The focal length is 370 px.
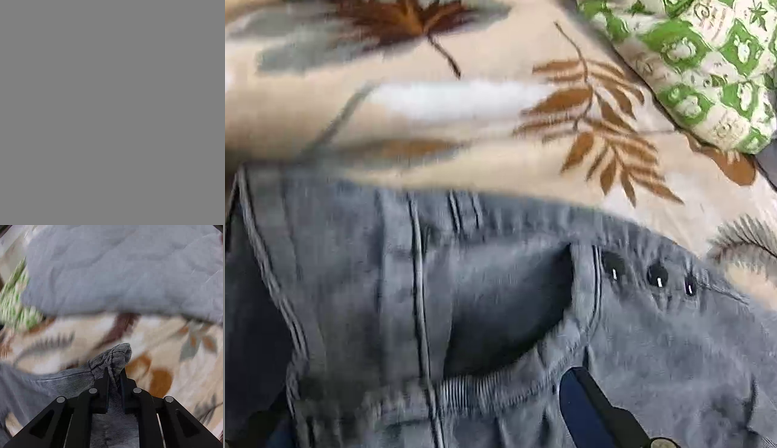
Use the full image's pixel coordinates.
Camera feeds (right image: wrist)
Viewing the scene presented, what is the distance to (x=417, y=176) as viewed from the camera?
163 mm

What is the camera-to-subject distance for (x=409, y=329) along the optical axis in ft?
0.402

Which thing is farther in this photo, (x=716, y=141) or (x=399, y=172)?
(x=716, y=141)

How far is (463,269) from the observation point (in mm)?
139

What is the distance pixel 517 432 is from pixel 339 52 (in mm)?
202

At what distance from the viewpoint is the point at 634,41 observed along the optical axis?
0.813 ft

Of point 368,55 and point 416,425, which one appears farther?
point 368,55

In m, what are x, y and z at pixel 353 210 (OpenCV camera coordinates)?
(-0.054, -0.006, 0.130)

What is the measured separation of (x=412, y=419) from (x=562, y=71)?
0.215 m

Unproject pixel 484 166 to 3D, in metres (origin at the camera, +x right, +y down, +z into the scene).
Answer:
(-0.007, -0.028, 0.179)

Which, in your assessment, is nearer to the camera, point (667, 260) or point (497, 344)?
point (497, 344)

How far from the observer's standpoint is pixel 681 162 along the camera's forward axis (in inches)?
10.54

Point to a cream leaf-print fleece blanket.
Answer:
(400, 78)

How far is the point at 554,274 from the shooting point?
0.505ft

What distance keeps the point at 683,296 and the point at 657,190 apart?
8.2cm

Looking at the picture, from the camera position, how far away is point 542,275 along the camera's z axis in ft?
0.499

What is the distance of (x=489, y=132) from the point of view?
0.185 meters

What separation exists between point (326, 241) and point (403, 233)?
29 millimetres
